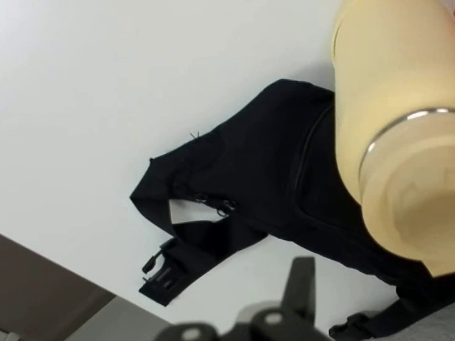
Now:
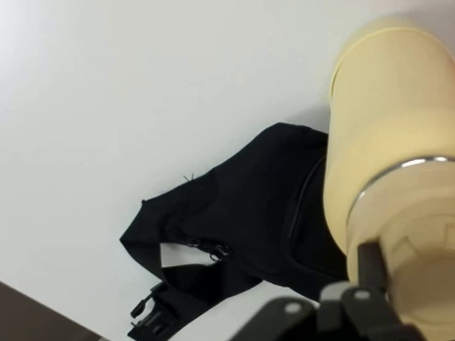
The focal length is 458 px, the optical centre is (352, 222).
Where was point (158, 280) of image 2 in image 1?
[168, 236]
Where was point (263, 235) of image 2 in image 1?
[269, 189]
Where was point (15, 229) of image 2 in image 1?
[28, 189]
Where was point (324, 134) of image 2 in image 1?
[326, 90]
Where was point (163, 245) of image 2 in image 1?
[171, 202]
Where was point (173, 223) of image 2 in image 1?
[181, 179]
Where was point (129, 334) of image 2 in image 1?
[141, 290]
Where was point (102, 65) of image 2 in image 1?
[108, 24]
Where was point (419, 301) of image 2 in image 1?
[422, 223]
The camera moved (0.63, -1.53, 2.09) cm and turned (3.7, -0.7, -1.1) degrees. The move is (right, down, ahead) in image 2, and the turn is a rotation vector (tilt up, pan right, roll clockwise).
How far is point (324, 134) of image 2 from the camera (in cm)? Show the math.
In image 1: (326, 90)
Lens distortion: small
Without the rotation = (326, 90) rotated by (-3.7, 0.7, 1.1) degrees = (334, 121)
Disparity in y = 121 - 134 = -13 px
Pixels from centre = 121 - 222 = -101 px
Depth = (focal length * move down - pixels from centre * move ahead) / disparity = (458 * (-1.53) - (-101) * 2.09) / (-13) = (-700.74 - (-211.09)) / (-13) = -489.65 / (-13) = 37.7 cm
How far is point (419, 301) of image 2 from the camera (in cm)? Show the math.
In image 1: (422, 223)
Lens distortion: small
Without the rotation = (422, 223) rotated by (-3.7, 0.7, 1.1) degrees = (428, 254)
Disparity in y = 254 - 301 = -47 px
Pixels from centre = 254 - 222 = 32 px
Depth = (focal length * move down - pixels from centre * move ahead) / disparity = (458 * (-1.53) - 32 * 2.09) / (-47) = (-700.74 - 66.88) / (-47) = -767.62 / (-47) = 16.3 cm
